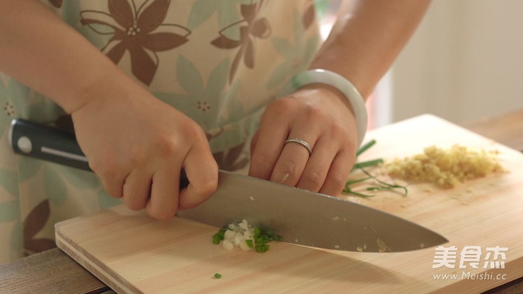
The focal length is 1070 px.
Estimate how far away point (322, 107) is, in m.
0.828
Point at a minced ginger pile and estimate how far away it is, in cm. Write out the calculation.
Position in the image: (445, 165)
Edge pixels: (386, 169), (498, 162)
Apparent span = √((498 - 386)² + (169 - 162)²) = 112 px
True span ≈ 9.2 cm
Depth = focal length × true span / apparent span = 1070 × 9.2 / 112 = 87.9 cm
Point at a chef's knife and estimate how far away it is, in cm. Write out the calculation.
Position in the image: (260, 203)
Edge pixels: (9, 136), (447, 240)
Apparent span = √((447 - 9)² + (240 - 136)²) = 450 px
True span ≈ 32.5 cm
Depth = focal length × true span / apparent span = 1070 × 32.5 / 450 = 77.3 cm
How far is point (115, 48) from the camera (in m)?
0.832
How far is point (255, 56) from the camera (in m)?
0.902
